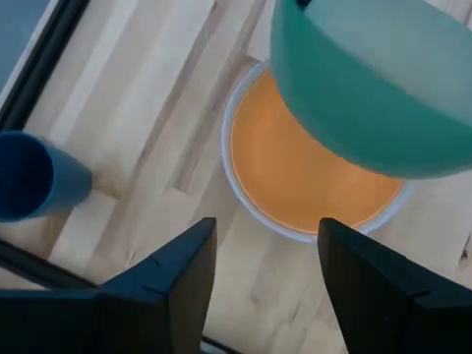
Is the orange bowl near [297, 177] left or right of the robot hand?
Right
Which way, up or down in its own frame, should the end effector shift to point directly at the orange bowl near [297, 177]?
Down
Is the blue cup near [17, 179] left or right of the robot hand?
Left
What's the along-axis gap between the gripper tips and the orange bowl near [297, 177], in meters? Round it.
0.24 meters
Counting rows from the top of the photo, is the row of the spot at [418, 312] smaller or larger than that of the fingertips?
Larger
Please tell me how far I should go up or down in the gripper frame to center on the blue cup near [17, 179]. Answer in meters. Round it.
Down by 0.05 meters
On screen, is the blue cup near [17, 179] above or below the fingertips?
Above
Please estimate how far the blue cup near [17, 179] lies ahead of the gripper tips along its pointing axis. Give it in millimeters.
203 millimeters
